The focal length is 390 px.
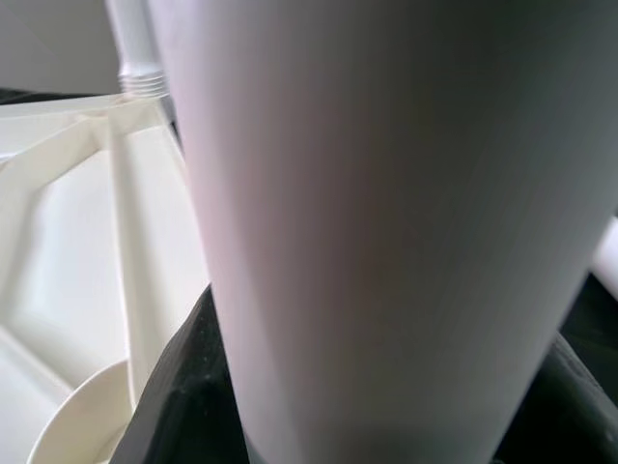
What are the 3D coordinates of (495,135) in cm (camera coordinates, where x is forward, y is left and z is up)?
(4.4, -2.1, 1.0)

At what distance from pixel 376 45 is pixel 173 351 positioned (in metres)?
0.06

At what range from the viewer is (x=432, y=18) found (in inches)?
1.67

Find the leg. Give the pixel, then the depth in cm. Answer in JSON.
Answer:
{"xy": [386, 242], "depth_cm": 5.1}

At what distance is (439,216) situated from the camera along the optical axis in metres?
0.05

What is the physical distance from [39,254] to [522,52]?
285 mm

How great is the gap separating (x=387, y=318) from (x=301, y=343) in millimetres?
14

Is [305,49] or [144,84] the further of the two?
[144,84]

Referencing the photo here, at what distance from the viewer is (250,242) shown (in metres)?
0.05

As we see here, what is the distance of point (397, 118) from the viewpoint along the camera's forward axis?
4.5 centimetres

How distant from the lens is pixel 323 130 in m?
0.04

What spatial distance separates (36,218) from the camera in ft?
0.92

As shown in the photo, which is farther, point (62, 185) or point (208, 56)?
point (62, 185)

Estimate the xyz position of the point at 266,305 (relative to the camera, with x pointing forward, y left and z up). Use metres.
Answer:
(0.058, 0.006, -0.012)

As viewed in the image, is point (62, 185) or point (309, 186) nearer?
point (309, 186)

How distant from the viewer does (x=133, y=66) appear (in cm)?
44.6

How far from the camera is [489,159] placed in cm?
4.5
